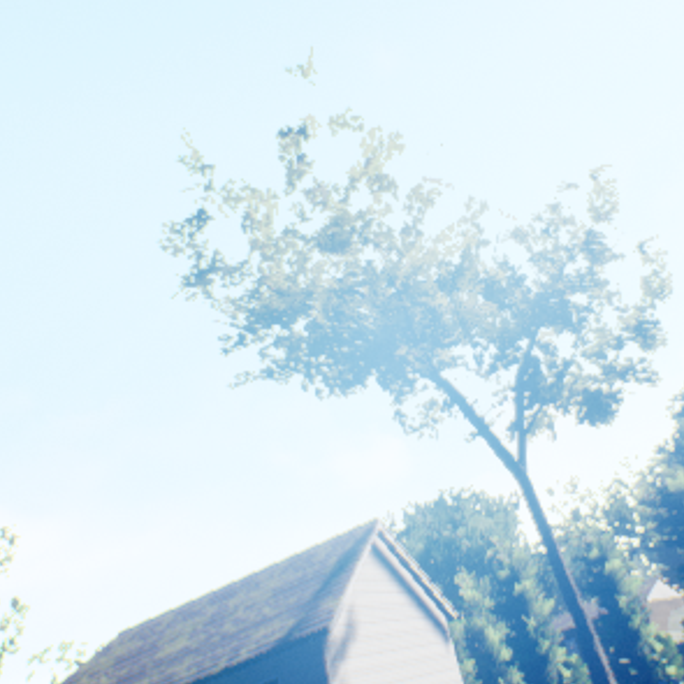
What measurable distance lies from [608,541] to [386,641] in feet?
54.2

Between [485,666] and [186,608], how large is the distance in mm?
35106

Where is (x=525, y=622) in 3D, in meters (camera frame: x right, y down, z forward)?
(11.18, 16.46, 43.30)

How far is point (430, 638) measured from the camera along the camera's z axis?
34271 mm

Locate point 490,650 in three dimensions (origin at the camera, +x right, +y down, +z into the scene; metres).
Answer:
(13.52, 26.62, 64.45)

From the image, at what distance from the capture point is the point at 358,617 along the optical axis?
3058 centimetres

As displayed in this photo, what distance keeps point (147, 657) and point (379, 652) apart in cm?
1113

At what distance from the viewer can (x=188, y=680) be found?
30930mm

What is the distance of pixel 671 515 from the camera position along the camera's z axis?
38.1 meters

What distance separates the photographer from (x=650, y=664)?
3707 centimetres

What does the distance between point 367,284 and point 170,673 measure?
18199 mm

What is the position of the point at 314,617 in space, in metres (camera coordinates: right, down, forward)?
(-0.64, 10.30, 29.13)

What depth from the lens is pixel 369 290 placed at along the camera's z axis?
1112 inches

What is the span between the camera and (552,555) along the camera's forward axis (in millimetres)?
23975

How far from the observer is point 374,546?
3389cm

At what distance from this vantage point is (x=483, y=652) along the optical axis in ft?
210

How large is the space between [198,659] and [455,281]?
18513 millimetres

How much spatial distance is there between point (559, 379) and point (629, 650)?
73.1 feet
